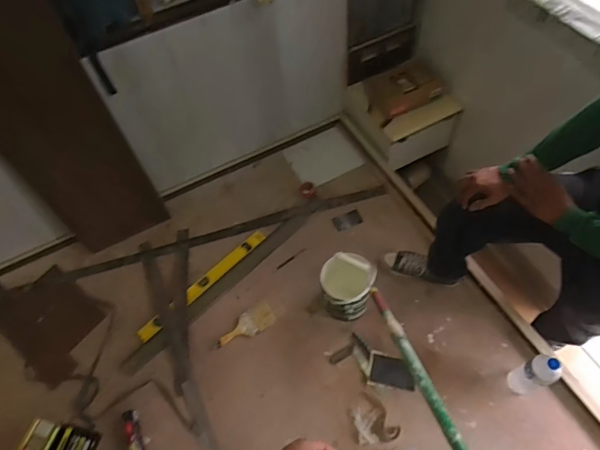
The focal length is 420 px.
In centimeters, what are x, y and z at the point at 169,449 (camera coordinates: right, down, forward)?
(-42.1, 72.1, 133.9)

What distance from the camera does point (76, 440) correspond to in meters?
1.235

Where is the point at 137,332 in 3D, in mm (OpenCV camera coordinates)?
(-602, 400, 1547)

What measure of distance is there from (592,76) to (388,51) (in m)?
0.850

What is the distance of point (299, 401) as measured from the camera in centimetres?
140.6

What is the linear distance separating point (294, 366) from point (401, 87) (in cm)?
121.6

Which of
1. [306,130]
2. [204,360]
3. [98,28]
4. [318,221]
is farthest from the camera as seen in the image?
[306,130]

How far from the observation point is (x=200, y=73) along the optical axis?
1492 millimetres

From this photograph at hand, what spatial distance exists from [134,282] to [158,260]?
0.127 metres

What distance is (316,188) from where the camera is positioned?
1841 millimetres

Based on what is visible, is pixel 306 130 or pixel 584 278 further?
pixel 306 130

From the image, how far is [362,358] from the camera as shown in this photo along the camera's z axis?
4.735ft

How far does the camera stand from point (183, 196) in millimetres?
1823

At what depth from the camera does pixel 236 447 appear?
1328 mm

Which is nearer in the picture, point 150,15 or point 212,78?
point 150,15

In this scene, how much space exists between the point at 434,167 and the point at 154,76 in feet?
4.517

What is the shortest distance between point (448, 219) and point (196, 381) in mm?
1018

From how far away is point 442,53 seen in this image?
179.5 centimetres

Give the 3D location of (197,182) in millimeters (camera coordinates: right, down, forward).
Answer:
(-448, -186, 1815)

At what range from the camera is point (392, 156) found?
1.853 meters

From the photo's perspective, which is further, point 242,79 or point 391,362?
point 242,79

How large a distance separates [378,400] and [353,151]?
110.6 centimetres

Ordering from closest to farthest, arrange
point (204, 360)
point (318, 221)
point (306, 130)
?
point (204, 360) < point (318, 221) < point (306, 130)
